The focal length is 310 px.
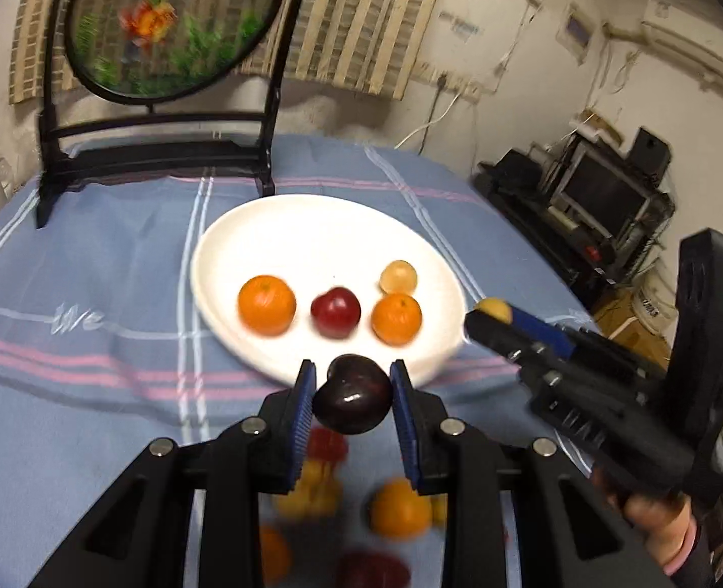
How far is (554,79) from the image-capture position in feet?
3.299

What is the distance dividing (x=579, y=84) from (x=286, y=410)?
1.859 meters

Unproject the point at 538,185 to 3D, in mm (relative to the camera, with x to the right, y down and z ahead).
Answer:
(776, -464, 1137)

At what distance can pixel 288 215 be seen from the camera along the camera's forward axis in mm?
339

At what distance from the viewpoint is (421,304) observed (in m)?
0.313

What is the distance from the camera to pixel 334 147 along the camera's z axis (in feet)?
1.846

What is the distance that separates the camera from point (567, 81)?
1.017m

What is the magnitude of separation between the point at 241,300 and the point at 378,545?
195mm

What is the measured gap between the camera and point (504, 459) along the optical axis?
0.065m

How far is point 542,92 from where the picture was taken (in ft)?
3.460

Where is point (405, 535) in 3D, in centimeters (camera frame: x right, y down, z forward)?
(2.7, 13.9, 13.8)

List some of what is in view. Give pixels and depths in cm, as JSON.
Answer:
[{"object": "dark plum", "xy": [351, 394], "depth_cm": 10.6}, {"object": "white plate", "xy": [301, 229], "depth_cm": 34.1}]

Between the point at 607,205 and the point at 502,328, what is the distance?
4.722 feet

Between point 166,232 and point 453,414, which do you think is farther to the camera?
point 166,232

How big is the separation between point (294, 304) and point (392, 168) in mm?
409

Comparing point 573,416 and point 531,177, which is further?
point 531,177

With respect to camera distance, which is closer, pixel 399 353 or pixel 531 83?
pixel 399 353

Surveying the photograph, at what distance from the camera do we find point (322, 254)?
1.082 feet
